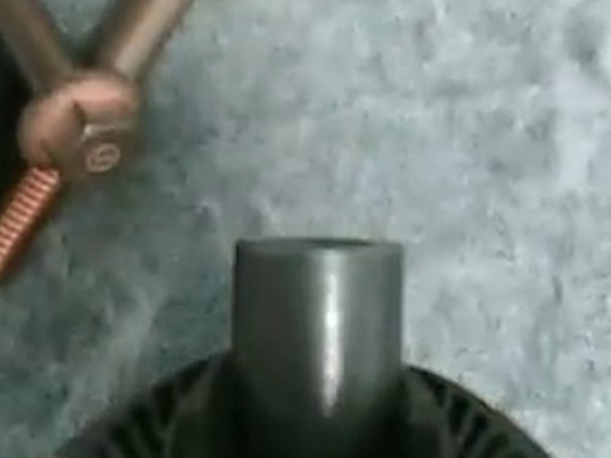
Question: How far into the scene is point 58,230, counting from the camera?
Answer: 18.0 cm

Question: Camera distance of the bolts at 70,82?
Answer: 16.5 cm

Question: Tell me the distance from the viewpoint to the dark sleeve at 316,335.
Answer: 11.8 cm

Question: Find the real distance, not the image one, between the dark sleeve at 316,335 and the bolts at 70,82.
Answer: 6.9 cm

Question: how far apart point 199,416 and point 309,146
Answer: 7.8 cm

Question: In this picture, how far from the camera is point 237,192?
Answer: 18.1 cm

Question: At what distance from the camera does point 461,87 appear?
Answer: 18.6 cm

Question: camera to point 199,416 distance pls
Answer: 11.3 cm

